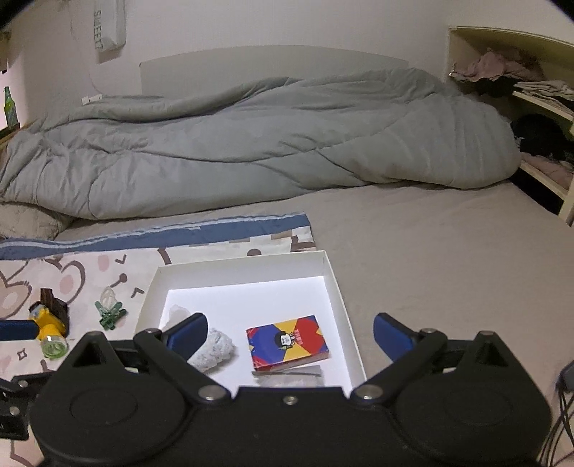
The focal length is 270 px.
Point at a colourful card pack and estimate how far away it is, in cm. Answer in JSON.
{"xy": [291, 342], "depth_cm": 31.0}
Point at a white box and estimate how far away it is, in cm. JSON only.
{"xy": [240, 294], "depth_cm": 39.7}
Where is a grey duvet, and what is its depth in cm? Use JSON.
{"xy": [273, 138], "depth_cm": 60.4}
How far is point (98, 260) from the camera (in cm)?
41.9
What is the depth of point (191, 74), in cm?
84.1
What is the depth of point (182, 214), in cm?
60.0
